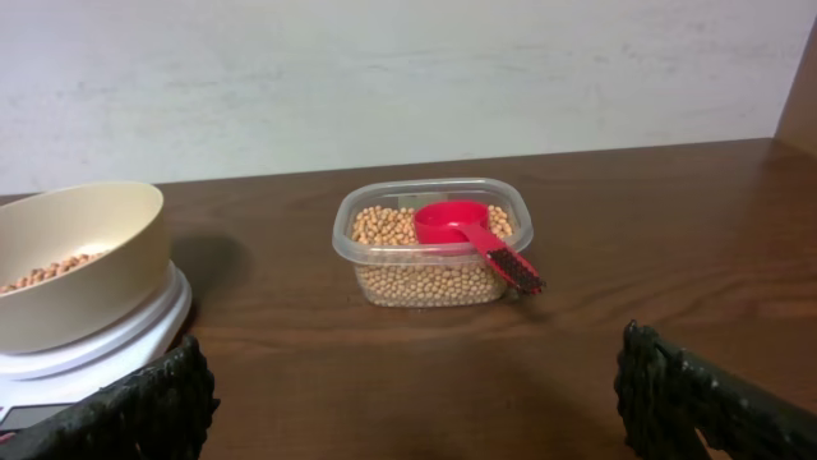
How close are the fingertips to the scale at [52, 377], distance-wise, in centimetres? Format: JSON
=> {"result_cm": 31.7}
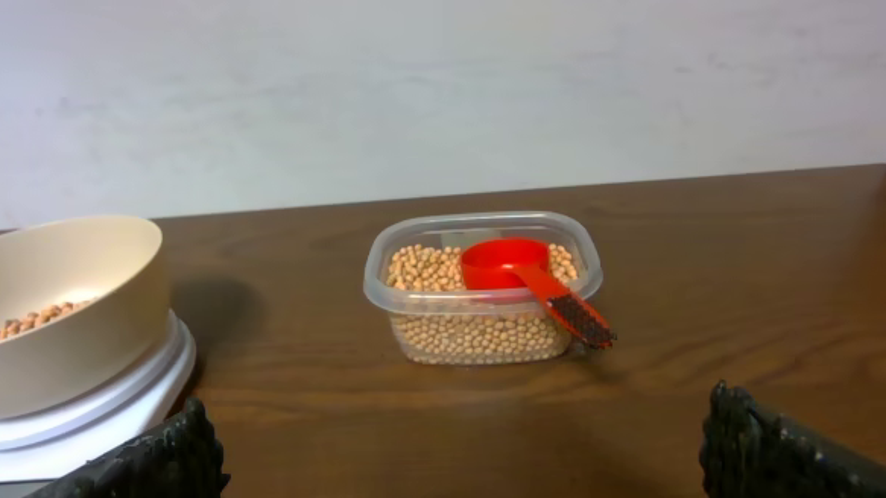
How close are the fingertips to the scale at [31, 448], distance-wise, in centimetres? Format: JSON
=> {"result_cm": 31.6}
